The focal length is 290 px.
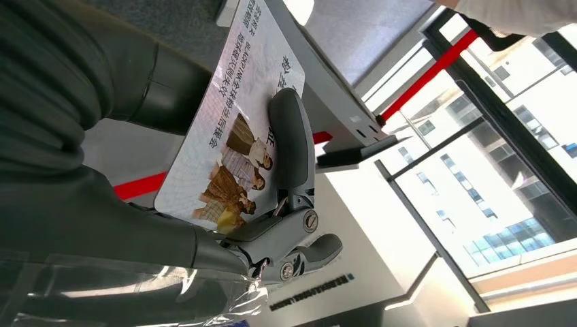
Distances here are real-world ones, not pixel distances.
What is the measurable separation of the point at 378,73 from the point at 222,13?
93.40 inches

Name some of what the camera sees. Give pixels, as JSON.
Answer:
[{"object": "ID card", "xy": [224, 130]}]

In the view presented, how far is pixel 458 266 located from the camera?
11.768 feet

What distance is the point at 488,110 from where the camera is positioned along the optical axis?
293.4 centimetres

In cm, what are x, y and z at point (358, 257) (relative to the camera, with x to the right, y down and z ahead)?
(75.8, 95.9, 312.7)

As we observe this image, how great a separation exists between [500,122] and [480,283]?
1975 mm

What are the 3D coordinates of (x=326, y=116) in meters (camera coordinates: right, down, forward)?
(0.159, -0.213, 1.222)

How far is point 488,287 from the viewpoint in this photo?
3480mm

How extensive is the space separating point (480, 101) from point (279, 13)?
253.3cm

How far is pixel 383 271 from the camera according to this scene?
117.00 inches

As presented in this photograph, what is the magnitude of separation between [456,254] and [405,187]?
101.2 cm

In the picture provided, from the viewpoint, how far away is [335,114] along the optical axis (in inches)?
47.15

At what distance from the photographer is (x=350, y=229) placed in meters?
3.125

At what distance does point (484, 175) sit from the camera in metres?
3.271

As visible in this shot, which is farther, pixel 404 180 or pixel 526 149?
pixel 404 180

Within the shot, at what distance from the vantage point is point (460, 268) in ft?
11.886

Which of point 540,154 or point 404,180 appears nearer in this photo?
point 540,154
